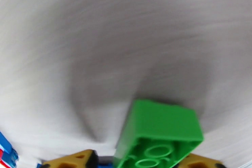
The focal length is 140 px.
The tilted green brick seen at (159, 131) — how much sideways and how much up or down to line up?
0.3 inches to the right and 1.8 inches up
